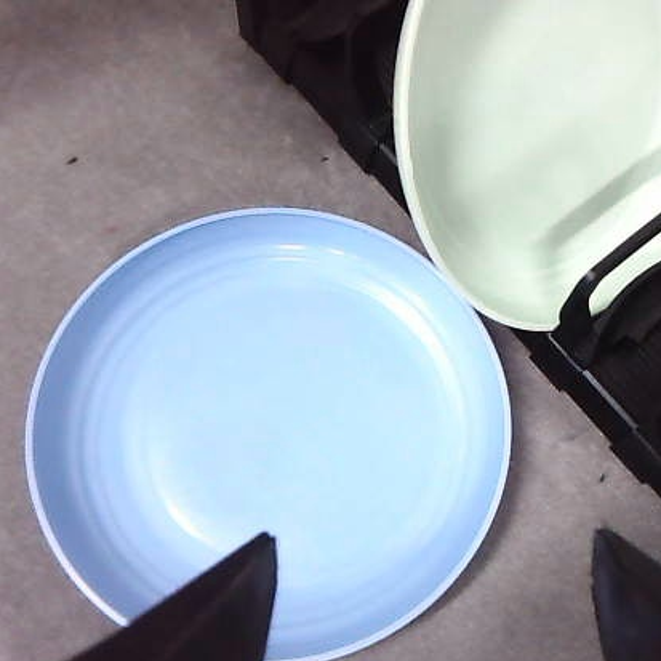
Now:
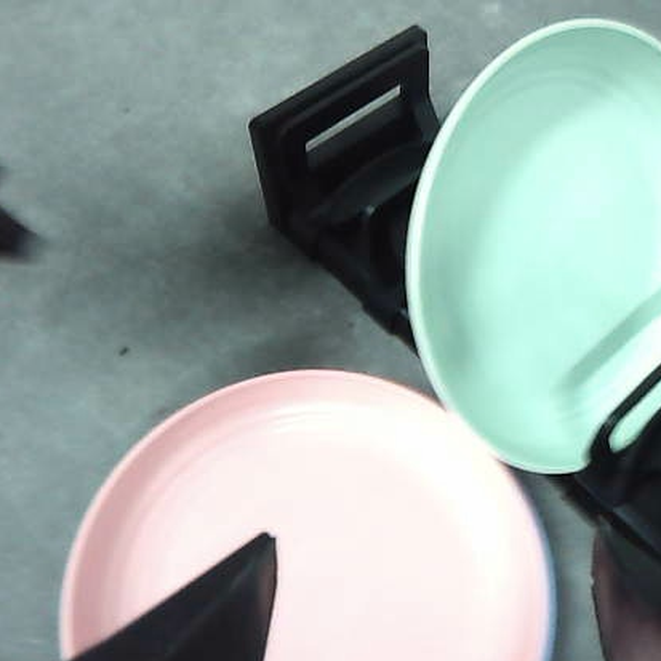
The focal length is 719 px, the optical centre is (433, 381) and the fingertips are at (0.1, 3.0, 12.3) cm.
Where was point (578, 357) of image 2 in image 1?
[563, 214]
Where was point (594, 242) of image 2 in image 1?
[594, 89]
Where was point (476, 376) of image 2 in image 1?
[457, 224]
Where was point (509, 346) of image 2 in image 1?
[494, 193]
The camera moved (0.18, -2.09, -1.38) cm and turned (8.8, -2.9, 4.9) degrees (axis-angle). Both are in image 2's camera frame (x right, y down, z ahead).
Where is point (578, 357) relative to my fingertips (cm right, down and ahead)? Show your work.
In image 1: (563, 214)
Lens distortion: small
Without the rotation = (563, 214) rotated by (-8.8, 2.9, -4.9) degrees = (587, 314)
Disparity in y = 314 - 357 = -43 px
Pixels from centre = 314 - 381 = -67 px
Depth = (focal length * move down - pixels from centre * move ahead) / disparity = (719 * (-2.09) - (-67) * (-1.38)) / (-43) = (-1502.71 - 92.46) / (-43) = -1595.17 / (-43) = 37.1 cm
Right of the camera = (x - centre x) * depth / focal length = (578 - 433) * 37.1 / 719 = 7.5 cm
Down from the camera = (y - centre y) * depth / focal length = (357 - 381) * 37.1 / 719 = -1.2 cm
Offset = (right, down, depth) - fingertips = (7.5, -1.2, 37.1) - (0.1, 3.0, 12.3) = (7.4, -4.2, 24.8) cm
Is that point where the fingertips would close? no
